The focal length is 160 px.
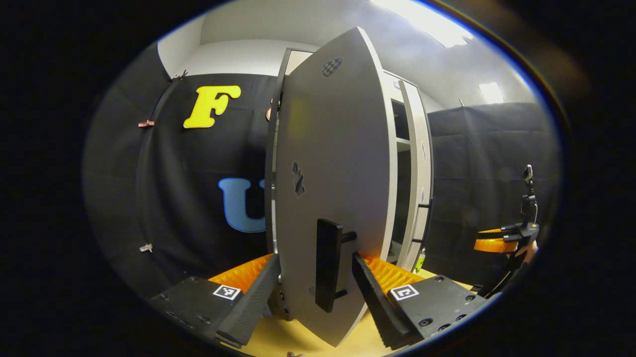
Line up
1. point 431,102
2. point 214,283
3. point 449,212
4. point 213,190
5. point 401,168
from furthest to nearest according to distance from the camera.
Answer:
1. point 431,102
2. point 449,212
3. point 213,190
4. point 401,168
5. point 214,283

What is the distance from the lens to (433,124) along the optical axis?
44.11 inches

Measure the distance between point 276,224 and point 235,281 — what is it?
0.26 meters

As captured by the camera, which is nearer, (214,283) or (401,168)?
(214,283)

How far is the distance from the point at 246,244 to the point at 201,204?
34.0 centimetres

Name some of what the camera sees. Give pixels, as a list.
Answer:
- black handle [328,265]

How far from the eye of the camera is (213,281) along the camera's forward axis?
68 millimetres

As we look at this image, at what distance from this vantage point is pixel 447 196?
1017mm

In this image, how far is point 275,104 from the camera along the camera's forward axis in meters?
0.33

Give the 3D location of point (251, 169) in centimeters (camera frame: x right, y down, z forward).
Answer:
(-33.6, -6.6, 75.6)

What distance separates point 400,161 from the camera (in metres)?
0.57

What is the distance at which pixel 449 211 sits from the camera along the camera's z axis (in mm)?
981

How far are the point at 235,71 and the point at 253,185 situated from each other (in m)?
0.94

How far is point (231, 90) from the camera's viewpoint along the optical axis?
0.69 meters

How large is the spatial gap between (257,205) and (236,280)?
0.74 metres

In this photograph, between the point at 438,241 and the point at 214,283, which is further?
the point at 438,241

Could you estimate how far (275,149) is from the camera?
334 millimetres

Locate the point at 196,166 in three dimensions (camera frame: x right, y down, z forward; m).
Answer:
(-0.603, -0.079, 0.620)
